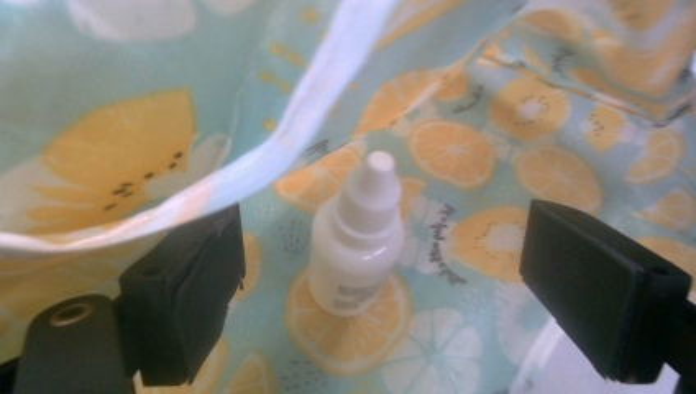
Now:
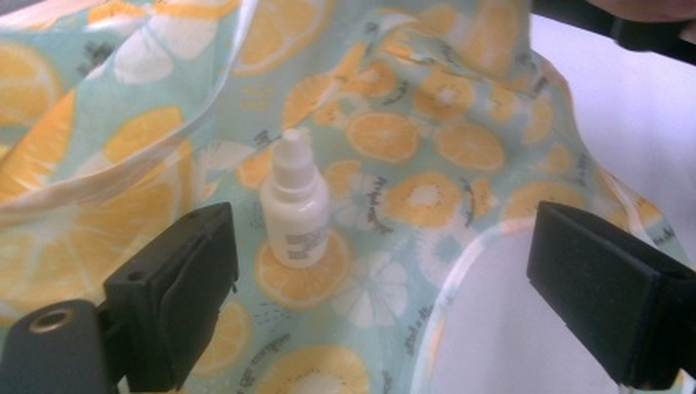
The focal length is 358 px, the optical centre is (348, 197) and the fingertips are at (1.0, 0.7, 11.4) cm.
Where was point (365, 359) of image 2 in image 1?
out of view
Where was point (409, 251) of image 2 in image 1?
[486, 315]
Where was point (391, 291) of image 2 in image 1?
[461, 369]
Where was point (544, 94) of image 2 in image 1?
[675, 124]
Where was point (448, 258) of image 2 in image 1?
[532, 327]
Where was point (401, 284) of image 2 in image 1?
[474, 361]
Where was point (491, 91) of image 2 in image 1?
[594, 110]
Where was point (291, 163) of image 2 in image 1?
[369, 202]
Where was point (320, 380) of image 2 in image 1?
out of view
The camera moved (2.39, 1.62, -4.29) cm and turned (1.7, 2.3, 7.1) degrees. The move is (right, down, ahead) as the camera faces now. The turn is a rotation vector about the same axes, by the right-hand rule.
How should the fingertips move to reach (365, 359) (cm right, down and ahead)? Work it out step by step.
Match in image 1: out of view, so can't triangulate
Estimated depth ~ 15.6 cm
Right of the camera = (x - centre x) * depth / focal length = (365 - 348) * 15.6 / 358 = 0.7 cm
Down from the camera = (y - centre y) * depth / focal length = (359 - 197) * 15.6 / 358 = 7.1 cm
Offset = (right, down, depth) - fingertips = (0.7, 7.1, 15.6) - (1.0, 0.7, 11.4) = (-0.3, 6.4, 4.2) cm
Is that point where the fingertips would close? no
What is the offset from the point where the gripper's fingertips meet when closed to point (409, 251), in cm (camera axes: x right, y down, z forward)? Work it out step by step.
Match in image 1: (486, 315)
Lens distortion: small
Without the rotation = (486, 315) rotated by (-1.7, -2.3, -7.1) degrees = (485, 308)
Shift in x = 485 - 409 = 76 px
Pixels from centre = 485 - 348 = 137 px
Depth = (focal length * move right - pixels from centre * move ahead) / shift = (358 * 2.39 - 137 * (-4.29)) / 76 = (855.62 - (-587.73)) / 76 = 1443.35 / 76 = 19.0 cm
Right of the camera = (x - centre x) * depth / focal length = (409 - 348) * 19.0 / 358 = 3.2 cm
Down from the camera = (y - centre y) * depth / focal length = (251 - 197) * 19.0 / 358 = 2.9 cm
Offset = (right, down, depth) - fingertips = (3.2, 2.9, 19.0) - (1.0, 0.7, 11.4) = (2.2, 2.2, 7.6) cm
Is that point where the fingertips would close? no
